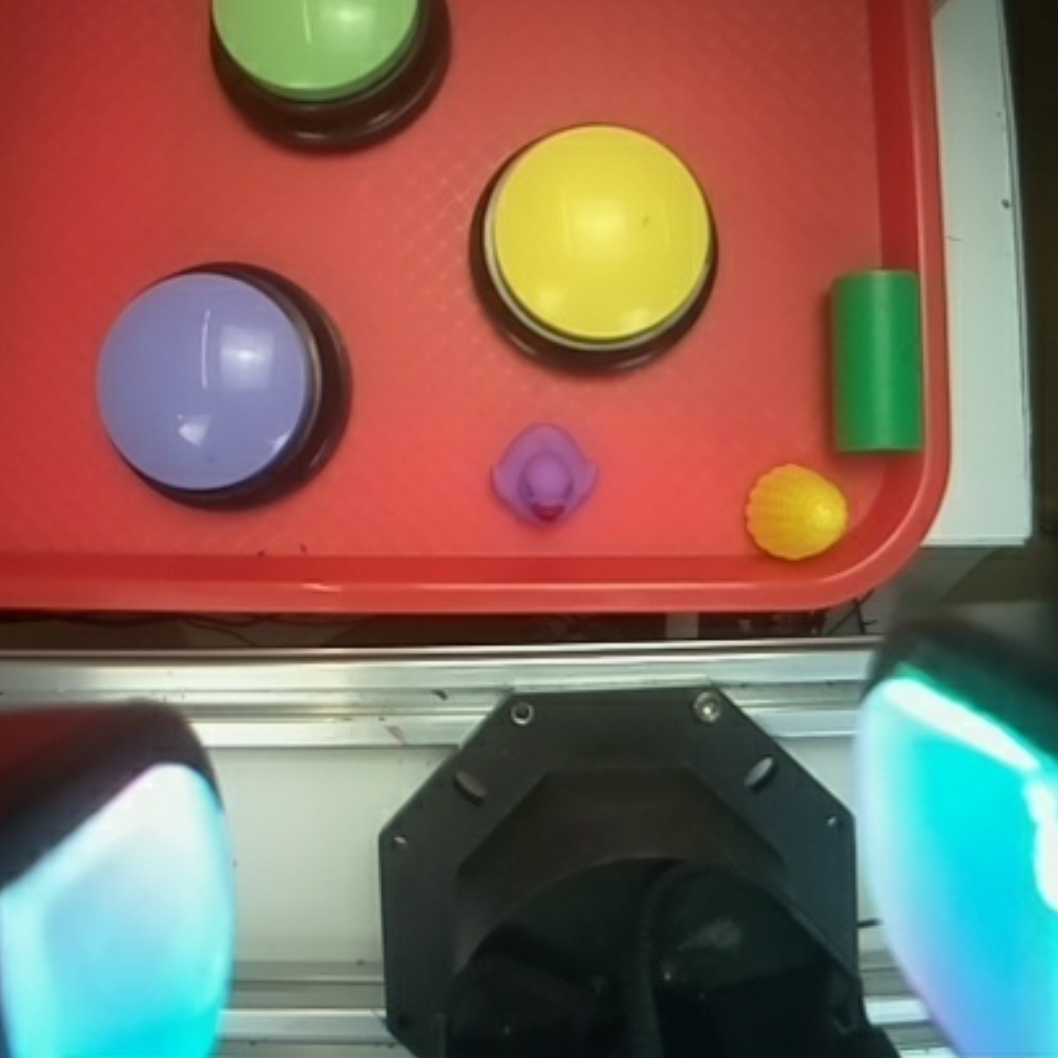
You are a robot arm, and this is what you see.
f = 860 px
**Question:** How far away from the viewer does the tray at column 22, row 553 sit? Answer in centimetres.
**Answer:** That's 30.0 cm.

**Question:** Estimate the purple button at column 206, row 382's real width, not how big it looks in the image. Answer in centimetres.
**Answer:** Looks like 7.2 cm.

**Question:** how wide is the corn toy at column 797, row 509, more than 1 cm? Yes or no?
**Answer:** Yes

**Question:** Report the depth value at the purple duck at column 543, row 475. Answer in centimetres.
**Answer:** About 28.5 cm.

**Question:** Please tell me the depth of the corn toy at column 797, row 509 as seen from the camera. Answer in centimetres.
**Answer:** Maybe 29.7 cm.

